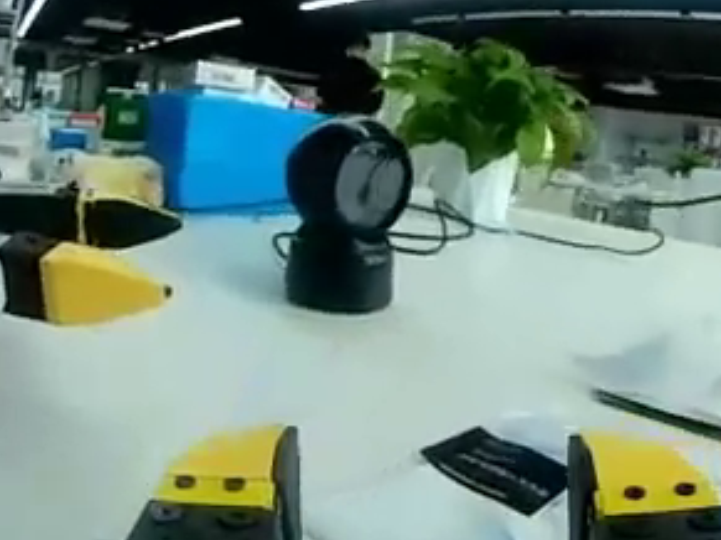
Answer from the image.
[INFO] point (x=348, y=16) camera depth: 198.2 inches.
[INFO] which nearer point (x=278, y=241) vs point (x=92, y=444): Point (x=92, y=444).
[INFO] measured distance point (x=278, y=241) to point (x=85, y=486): 16.0 inches.
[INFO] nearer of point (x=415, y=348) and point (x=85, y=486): Point (x=85, y=486).
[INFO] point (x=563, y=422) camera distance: 9.5 inches.
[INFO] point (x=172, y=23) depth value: 215.6 inches.
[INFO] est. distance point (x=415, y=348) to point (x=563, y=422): 4.4 inches.
